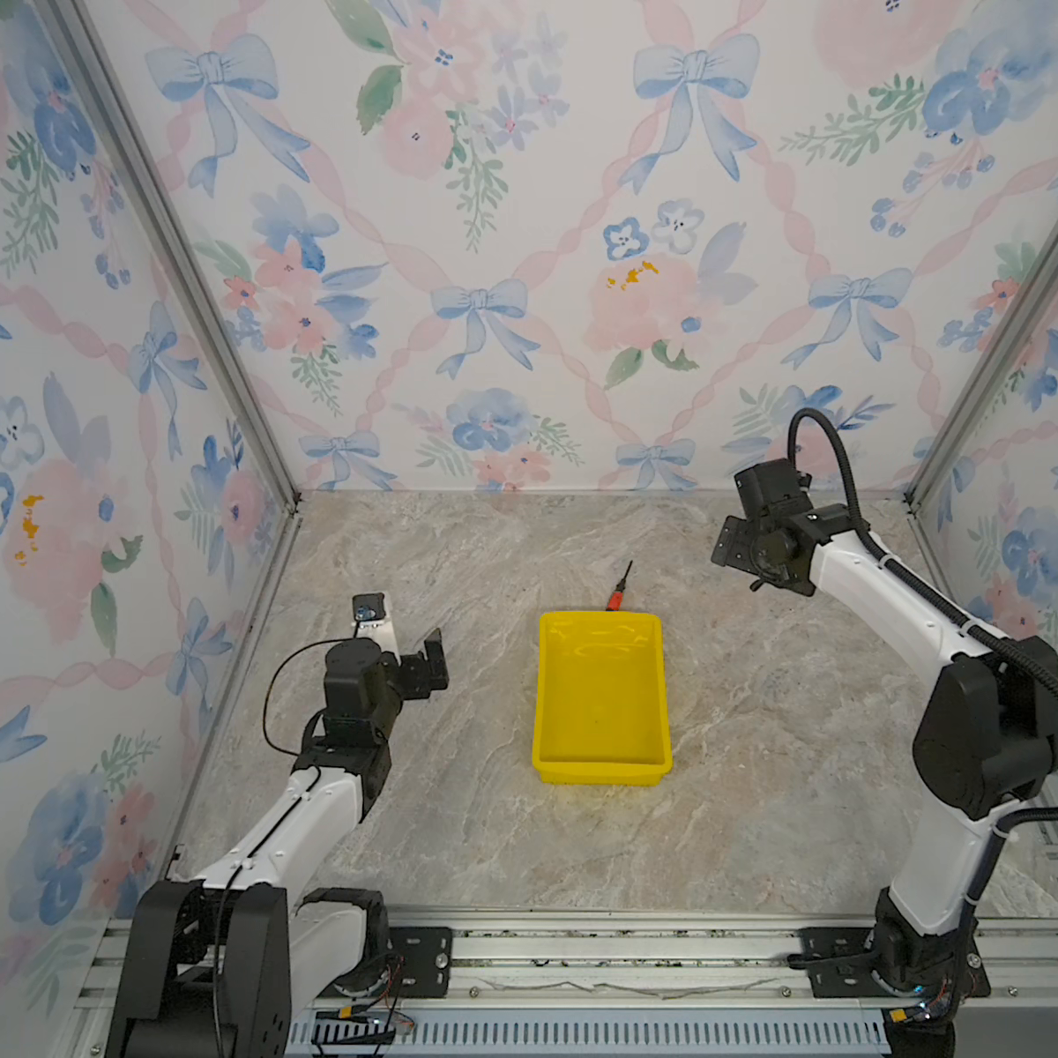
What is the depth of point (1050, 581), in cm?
93.2
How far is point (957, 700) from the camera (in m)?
0.49
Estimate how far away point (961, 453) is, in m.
1.14
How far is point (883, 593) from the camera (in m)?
0.58
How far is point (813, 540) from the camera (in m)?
0.64
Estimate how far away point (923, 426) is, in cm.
114.2
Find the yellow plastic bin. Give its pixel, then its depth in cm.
(601, 710), 95.5 cm
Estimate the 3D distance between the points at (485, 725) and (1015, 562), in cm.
83.4
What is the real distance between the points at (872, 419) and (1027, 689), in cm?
71.5
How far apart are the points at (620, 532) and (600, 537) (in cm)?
3.7
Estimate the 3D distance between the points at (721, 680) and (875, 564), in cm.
42.6
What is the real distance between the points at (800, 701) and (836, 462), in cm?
43.9
